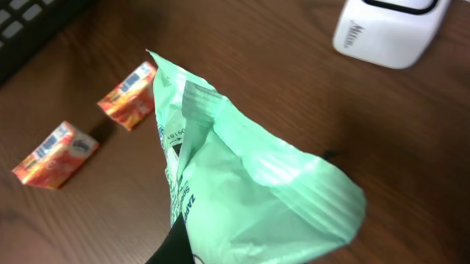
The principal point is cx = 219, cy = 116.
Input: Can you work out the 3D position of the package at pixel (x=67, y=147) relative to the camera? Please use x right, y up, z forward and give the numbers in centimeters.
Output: -16.5, -3.4, 29.6
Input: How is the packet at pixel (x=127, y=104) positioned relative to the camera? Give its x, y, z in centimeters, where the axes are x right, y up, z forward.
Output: -10.3, 1.3, 30.4
